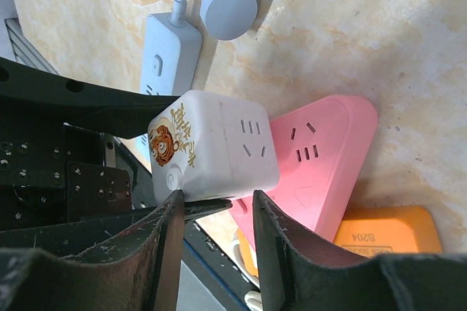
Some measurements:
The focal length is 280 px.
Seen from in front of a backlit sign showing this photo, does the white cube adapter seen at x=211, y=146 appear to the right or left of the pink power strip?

Left

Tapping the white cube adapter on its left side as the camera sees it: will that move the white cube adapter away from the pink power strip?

No

